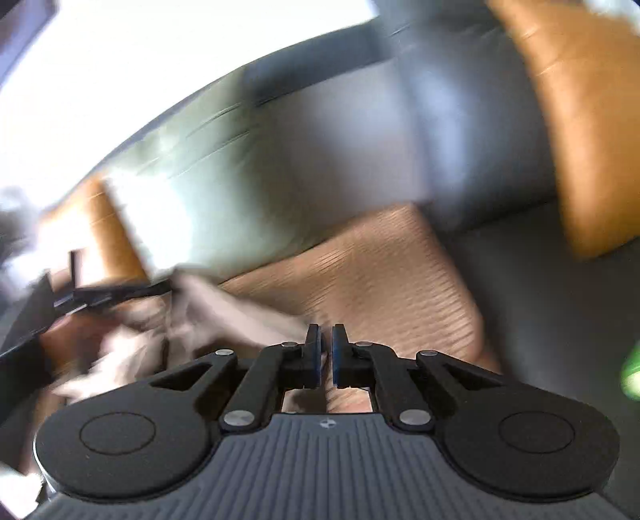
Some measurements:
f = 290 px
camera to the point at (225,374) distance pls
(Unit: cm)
7.7 centimetres
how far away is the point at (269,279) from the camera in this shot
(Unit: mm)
547 millimetres
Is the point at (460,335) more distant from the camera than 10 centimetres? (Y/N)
Y
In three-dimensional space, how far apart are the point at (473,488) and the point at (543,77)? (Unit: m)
0.582 metres
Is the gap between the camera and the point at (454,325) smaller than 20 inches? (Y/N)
Y
